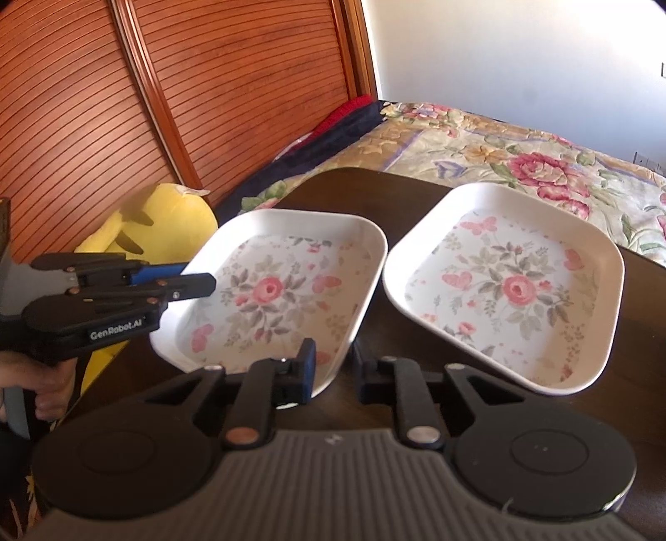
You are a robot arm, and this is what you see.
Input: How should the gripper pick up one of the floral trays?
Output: Grip its raised rim gently and keep it level.
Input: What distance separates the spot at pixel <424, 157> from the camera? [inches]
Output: 30.4
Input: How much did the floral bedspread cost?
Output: Can't tell from the photo.
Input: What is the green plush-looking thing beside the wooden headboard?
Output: It's yellow, not green; it looks like a plush toy.
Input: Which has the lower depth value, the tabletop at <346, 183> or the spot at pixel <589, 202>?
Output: tabletop at <346, 183>
